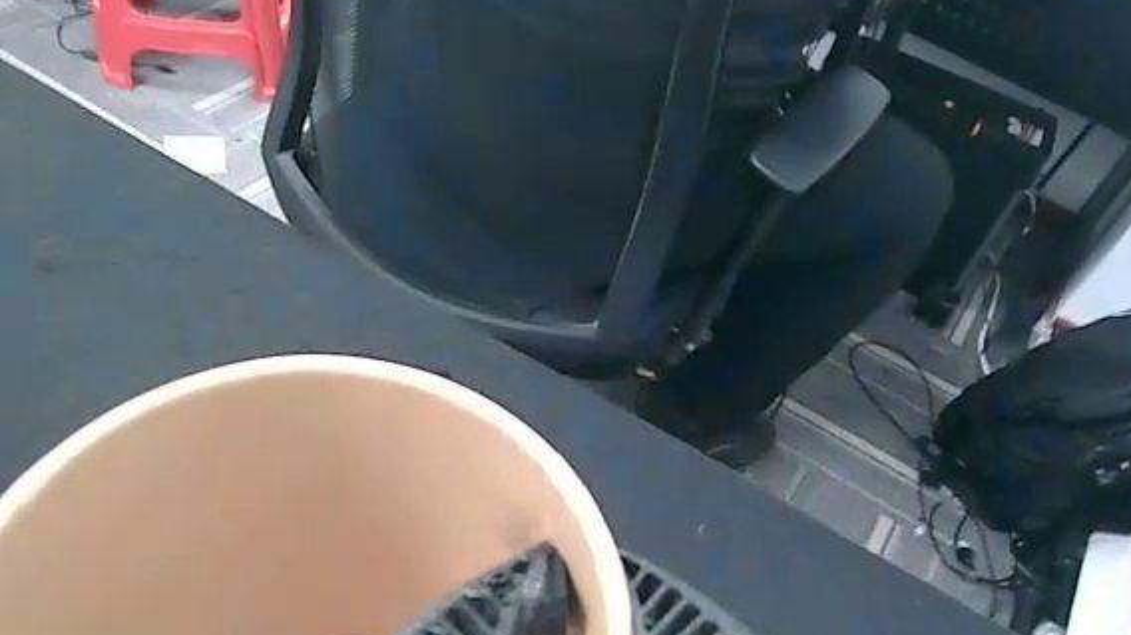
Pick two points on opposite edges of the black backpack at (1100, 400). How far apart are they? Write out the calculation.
Actual size ~ 19.1 cm
Edges: (1093, 323), (1112, 529)
Size in the image = sqrt((1112 - 1093)**2 + (529 - 323)**2) = 207 px
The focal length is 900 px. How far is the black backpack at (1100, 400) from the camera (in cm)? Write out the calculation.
Distance = focal length * actual size / size in the image = 900 * 19.1 / 207 = 83.0 cm
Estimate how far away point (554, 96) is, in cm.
59.0
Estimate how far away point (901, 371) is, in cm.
101.9
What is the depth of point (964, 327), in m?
1.060
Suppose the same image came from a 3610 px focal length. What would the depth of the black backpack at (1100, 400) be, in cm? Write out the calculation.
Distance = focal length * actual size / size in the image = 3610 * 19.1 / 207 = 333.1 cm
